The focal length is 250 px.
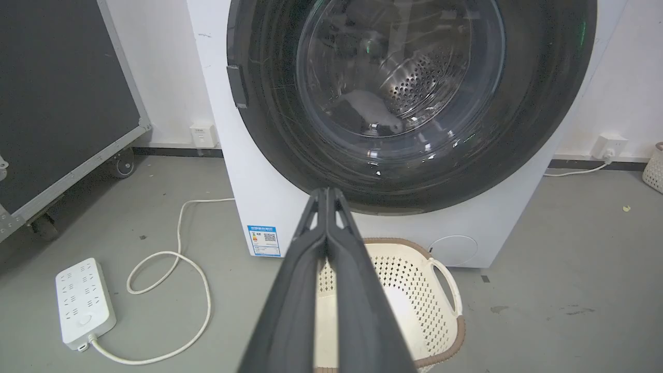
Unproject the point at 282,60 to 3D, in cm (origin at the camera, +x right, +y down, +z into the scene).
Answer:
(-7.0, -18.1, 38.0)

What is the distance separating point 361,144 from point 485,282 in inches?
19.23

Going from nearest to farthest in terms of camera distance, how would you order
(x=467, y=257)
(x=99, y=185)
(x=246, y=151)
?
(x=246, y=151) → (x=467, y=257) → (x=99, y=185)

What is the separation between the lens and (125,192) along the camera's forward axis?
0.963 metres

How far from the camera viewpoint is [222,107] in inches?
17.09

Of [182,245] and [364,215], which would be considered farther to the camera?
[182,245]

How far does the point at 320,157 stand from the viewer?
1.505 ft

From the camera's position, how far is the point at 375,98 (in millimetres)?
450

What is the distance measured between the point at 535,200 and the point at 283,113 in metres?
0.946

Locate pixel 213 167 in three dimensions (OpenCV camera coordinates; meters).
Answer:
(-0.506, -0.057, 1.104)

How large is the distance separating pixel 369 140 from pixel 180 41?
0.856m

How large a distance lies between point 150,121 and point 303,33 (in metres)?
1.036

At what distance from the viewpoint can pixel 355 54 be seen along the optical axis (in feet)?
1.337

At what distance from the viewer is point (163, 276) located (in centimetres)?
65.3

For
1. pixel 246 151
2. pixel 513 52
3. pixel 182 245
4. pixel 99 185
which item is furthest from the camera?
pixel 99 185

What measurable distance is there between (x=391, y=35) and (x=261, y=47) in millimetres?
199

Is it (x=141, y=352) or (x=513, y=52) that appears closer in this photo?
(x=513, y=52)

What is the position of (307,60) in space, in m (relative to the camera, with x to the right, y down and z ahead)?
(-0.034, -0.191, 0.401)

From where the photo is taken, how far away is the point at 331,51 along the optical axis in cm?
40.2

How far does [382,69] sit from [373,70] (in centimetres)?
1.5

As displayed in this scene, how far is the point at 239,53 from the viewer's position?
0.359 m

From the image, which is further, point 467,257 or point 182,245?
point 182,245

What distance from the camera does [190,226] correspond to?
80.9cm
